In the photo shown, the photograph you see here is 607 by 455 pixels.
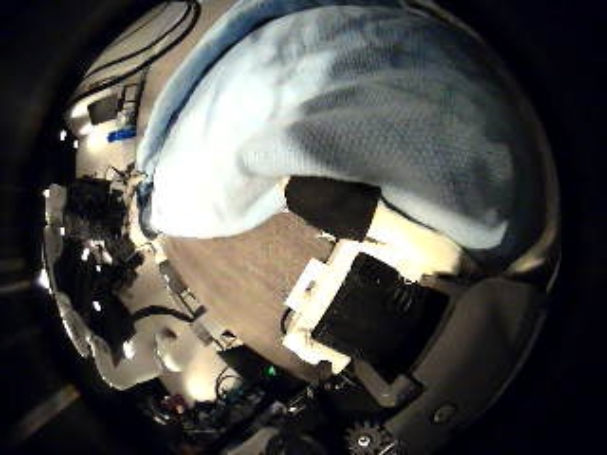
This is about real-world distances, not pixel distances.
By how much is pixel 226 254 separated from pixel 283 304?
0.063 m

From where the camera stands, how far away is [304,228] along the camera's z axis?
2.50 inches

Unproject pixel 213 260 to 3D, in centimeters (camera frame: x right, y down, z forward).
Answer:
(-9.2, 4.0, 13.8)

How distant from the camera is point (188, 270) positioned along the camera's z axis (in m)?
0.243

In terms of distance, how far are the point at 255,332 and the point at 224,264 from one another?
0.402ft

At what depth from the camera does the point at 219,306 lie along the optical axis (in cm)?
21.0

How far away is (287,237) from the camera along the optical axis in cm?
7.1

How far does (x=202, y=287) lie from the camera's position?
0.225 m

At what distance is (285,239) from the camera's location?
7.2cm

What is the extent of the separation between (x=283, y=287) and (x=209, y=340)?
1.677 ft

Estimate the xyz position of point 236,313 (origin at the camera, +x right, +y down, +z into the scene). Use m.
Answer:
(-0.088, 0.127, 0.170)

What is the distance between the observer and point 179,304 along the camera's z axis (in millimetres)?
2115

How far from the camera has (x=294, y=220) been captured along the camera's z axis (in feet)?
0.213

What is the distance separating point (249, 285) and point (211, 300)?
0.194 metres

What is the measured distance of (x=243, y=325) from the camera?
0.177 m

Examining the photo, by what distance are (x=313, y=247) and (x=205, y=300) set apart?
13.25 inches

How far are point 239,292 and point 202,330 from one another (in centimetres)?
43.2

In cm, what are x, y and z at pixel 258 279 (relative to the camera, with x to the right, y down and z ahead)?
(-3.0, 4.2, 10.0)
